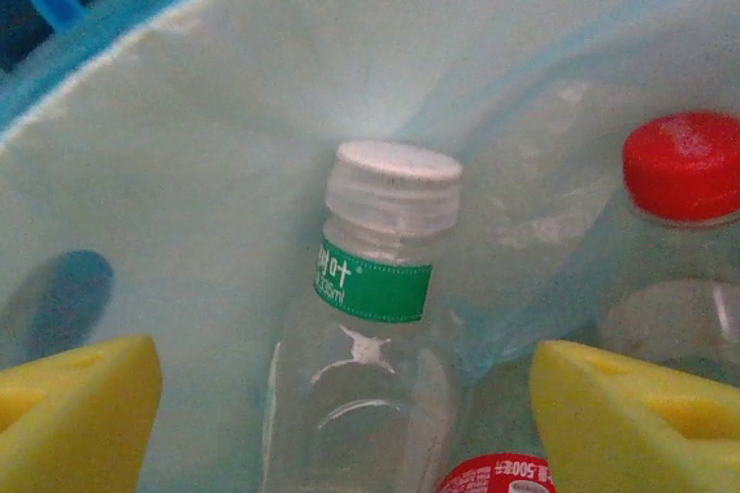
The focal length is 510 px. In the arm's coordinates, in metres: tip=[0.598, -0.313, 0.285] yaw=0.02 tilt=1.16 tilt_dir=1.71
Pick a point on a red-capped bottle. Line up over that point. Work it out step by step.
Red-capped bottle: pixel (688, 166)
Spot straight below the gripper: (415, 454)
Error right in the image ≈ 0.079 m
Error up in the image ≈ 0.045 m
Image right, in the arm's axes = (cos(yaw), sin(yaw)) = (cos(0.02), sin(0.02)) = (1.000, 0.020)
Image up, in the arm's axes = (-sin(yaw), cos(yaw)) = (-0.020, 1.000)
Move = error right × image right + error up × image up = 0.079 × (1.000, 0.020) + 0.045 × (-0.020, 1.000) = (0.078, 0.047) m
Goal = tip + move = (0.598, -0.313) + (0.078, 0.047) = (0.676, -0.266) m
Length of the move = √(0.078² + 0.047²) = 0.091 m
Lined up already (within 0.02 m)? 0.091 ≥ 0.02, so no
